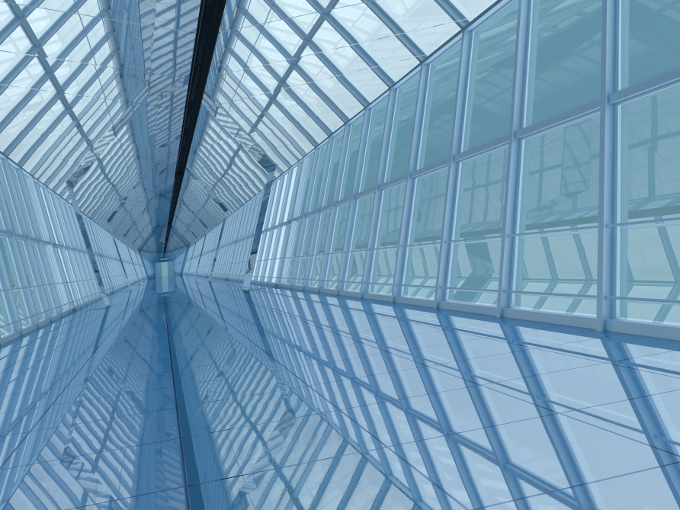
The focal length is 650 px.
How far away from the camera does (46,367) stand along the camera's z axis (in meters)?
8.67

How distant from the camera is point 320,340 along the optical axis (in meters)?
8.34

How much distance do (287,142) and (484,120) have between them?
21678 mm

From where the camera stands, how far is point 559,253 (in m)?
38.9

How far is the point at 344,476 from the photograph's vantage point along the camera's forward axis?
3418mm

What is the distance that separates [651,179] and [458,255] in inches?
762

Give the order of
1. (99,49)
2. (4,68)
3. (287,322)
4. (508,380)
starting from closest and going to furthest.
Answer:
(508,380)
(99,49)
(4,68)
(287,322)

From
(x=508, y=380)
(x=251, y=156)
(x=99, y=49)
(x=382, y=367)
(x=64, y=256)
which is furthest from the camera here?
(x=64, y=256)

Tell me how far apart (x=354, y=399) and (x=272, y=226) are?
781 inches

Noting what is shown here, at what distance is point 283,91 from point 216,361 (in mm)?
5665

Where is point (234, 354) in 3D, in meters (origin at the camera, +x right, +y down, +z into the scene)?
(-1.19, 1.05, 7.99)

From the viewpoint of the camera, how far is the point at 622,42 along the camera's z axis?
148 feet

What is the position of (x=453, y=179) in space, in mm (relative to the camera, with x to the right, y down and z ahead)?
(1845, -1193, 10707)

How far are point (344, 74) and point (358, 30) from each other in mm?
2754

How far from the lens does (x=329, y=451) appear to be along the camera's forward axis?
3.83 meters

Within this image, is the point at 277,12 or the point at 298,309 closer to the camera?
the point at 277,12

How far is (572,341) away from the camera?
6.33m

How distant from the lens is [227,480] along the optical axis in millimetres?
3555

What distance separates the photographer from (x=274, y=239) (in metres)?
24.6

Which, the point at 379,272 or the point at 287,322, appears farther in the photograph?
the point at 379,272

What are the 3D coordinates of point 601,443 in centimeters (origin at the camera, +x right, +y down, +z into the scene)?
(122, 82, 347)

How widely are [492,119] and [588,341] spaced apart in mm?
33548
